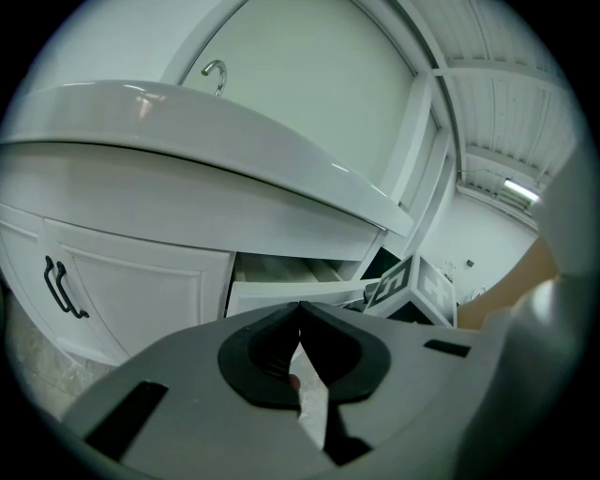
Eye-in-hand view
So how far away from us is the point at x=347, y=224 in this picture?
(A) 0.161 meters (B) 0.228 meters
(B) 0.228 meters
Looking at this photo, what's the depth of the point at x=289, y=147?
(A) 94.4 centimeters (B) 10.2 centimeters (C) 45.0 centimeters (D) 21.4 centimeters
(B) 10.2 centimeters
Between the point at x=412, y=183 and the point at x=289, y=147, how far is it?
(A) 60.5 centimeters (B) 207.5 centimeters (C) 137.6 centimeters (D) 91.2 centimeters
(B) 207.5 centimeters
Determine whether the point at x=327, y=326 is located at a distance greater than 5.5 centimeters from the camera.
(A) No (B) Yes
(B) Yes
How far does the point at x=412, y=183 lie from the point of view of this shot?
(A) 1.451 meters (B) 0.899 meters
(A) 1.451 meters
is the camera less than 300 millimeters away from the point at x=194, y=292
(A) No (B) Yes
(B) Yes
